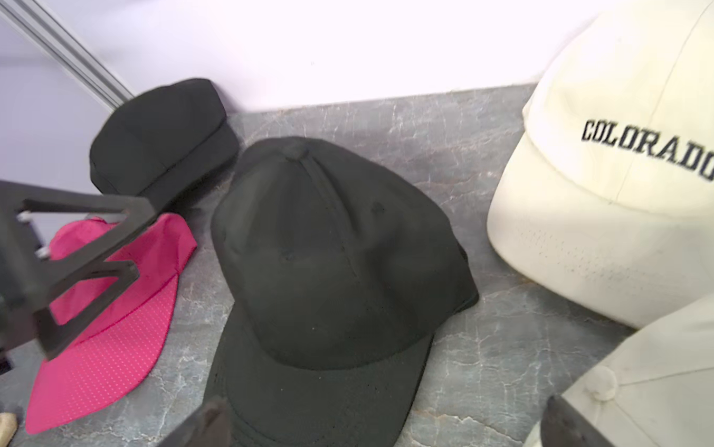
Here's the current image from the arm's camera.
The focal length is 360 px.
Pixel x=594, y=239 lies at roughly 23cm from the camera.
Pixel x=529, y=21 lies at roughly 32cm from the camera.
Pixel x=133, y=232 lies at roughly 23cm from the camera.
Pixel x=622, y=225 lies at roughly 23cm from the camera.
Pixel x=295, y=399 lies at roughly 25cm from the camera.
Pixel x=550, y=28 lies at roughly 32cm from the camera.
